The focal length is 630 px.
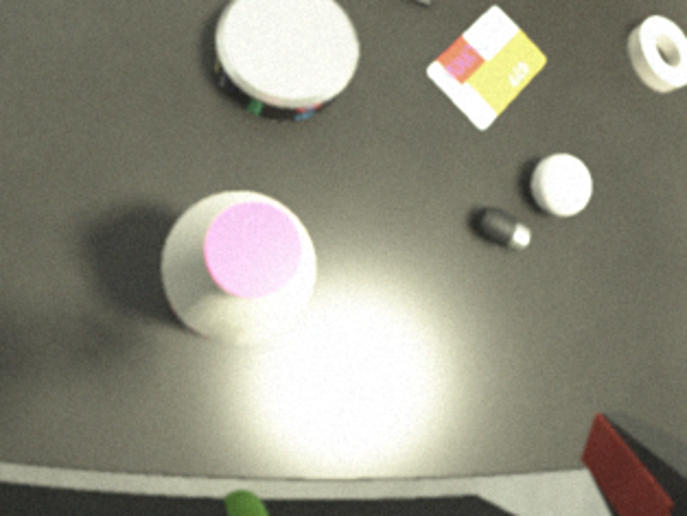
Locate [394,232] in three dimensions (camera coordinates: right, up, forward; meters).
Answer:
(0.032, 0.016, 0.394)

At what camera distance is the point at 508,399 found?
1.318ft

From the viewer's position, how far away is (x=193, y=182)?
36.6 cm

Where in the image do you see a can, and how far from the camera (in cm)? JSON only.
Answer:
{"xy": [285, 51], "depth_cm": 35.4}

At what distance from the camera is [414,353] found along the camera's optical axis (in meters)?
0.388

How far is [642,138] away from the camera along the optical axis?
1.500 ft

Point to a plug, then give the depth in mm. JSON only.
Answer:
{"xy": [502, 228], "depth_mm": 391}

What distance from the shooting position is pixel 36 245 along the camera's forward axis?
1.108 feet

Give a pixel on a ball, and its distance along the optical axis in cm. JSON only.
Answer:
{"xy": [561, 184], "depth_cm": 38.8}

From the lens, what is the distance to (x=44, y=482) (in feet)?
3.450

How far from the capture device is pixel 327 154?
389 mm

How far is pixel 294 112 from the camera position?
1.196 ft

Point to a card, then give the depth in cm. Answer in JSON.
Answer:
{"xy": [486, 66], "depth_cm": 42.6}

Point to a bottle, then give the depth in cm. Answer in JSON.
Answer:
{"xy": [241, 263], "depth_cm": 18.8}
